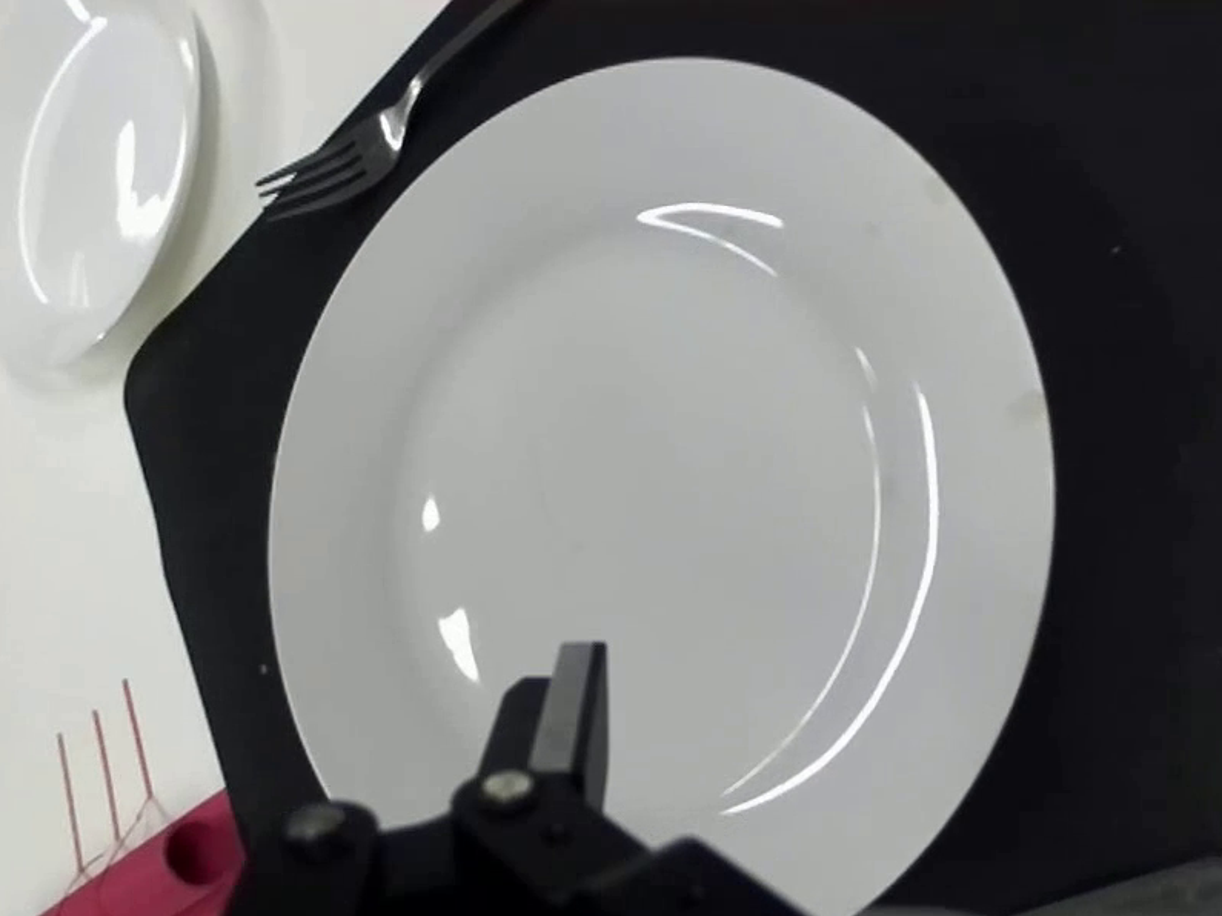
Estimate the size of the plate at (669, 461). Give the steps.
Physical size ≈ 18.1 cm
Edges: (613, 744), (759, 68)
Size in the image = √((759 − 613)² + (744 − 68)²) = 692 px
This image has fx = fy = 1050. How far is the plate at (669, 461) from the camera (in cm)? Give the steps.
Depth = focal length × physical size ÷ size in the image = 1050 × 18.1 ÷ 692 = 27.5 cm
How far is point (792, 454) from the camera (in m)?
0.268
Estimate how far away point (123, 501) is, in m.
0.436
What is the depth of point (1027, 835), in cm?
23.9
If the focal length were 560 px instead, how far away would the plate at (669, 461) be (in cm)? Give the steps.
Depth = focal length × physical size ÷ size in the image = 560 × 18.1 ÷ 692 = 14.6 cm
